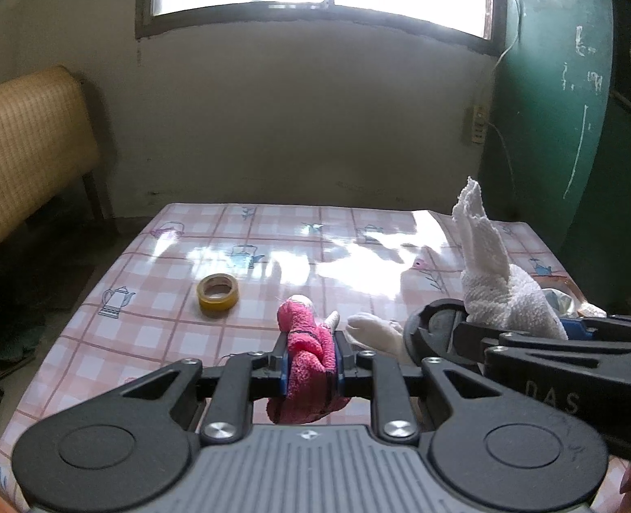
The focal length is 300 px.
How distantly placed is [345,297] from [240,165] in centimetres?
88.5

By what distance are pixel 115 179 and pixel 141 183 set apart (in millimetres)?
136

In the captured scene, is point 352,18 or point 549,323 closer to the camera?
point 549,323

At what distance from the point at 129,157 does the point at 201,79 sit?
0.44 meters

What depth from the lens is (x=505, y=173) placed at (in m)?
0.99

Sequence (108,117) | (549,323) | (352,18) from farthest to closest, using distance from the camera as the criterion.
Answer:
(108,117)
(352,18)
(549,323)

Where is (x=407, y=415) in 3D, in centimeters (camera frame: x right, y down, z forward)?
(2.2, 3.8, 6.3)

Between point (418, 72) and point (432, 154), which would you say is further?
point (432, 154)

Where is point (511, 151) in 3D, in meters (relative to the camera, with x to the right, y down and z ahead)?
(0.732, -0.406, 0.931)

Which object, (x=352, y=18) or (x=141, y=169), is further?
(x=141, y=169)

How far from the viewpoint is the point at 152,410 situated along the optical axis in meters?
0.06

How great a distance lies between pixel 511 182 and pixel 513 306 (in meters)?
1.10

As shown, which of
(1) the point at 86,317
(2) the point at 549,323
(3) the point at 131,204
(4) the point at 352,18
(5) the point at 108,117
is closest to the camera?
(2) the point at 549,323

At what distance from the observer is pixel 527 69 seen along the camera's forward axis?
726mm

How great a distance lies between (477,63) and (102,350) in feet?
4.60

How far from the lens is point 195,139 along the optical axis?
1049 millimetres

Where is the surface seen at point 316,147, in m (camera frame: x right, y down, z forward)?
(0.003, -0.411, 1.108)

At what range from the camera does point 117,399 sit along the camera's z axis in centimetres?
6.2

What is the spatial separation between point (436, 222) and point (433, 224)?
0.01 m

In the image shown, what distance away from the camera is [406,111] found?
3.389 feet

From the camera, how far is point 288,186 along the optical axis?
1.19 m

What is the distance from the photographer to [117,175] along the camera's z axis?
42.62 inches

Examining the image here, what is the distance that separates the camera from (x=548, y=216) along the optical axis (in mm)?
756
